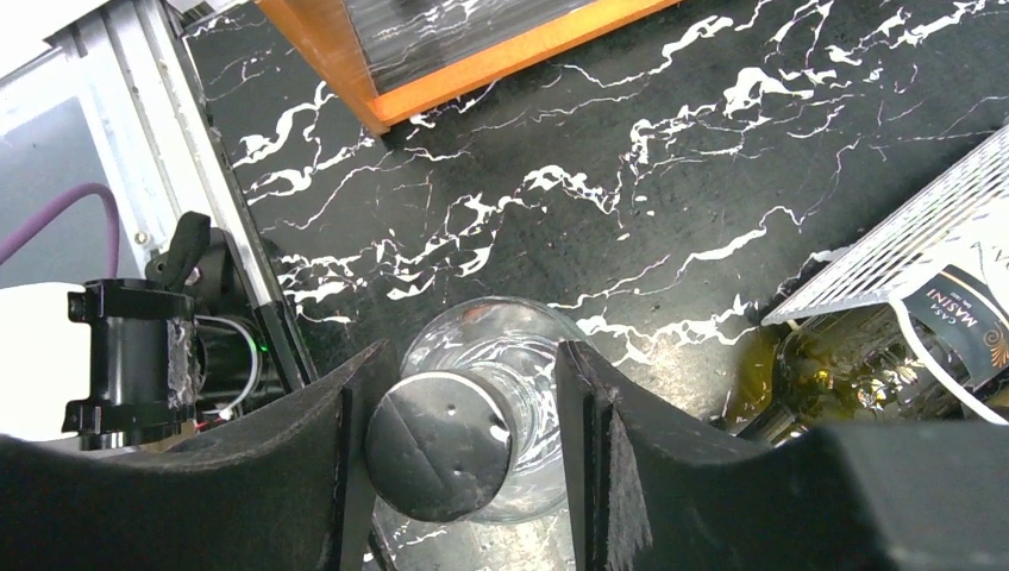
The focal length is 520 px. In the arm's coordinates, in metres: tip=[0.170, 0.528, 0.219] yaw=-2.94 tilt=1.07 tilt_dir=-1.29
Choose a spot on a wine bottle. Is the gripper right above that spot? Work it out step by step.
Wine bottle: pixel (850, 374)
Going straight down, the gripper lands at: (491, 356)
Error right in the image: about 0.162 m
Error up in the image: about -0.006 m
Image right, in the arm's axes = (cos(yaw), sin(yaw)) = (cos(-2.94), sin(-2.94)) = (-0.980, -0.200)
Image up, in the arm's axes = (-sin(yaw), cos(yaw)) = (0.200, -0.980)
Move = error right * image right + error up * image up = 0.162 * (-0.980, -0.200) + (-0.006) * (0.200, -0.980) = (-0.160, -0.027) m
Target = tip + move = (0.170, 0.528) + (-0.160, -0.027) = (0.010, 0.501) m
Distance to move = sqrt((-0.160)^2 + (-0.027)^2) = 0.162 m
Lined up (within 0.02 m)? 0.162 >= 0.02, so no
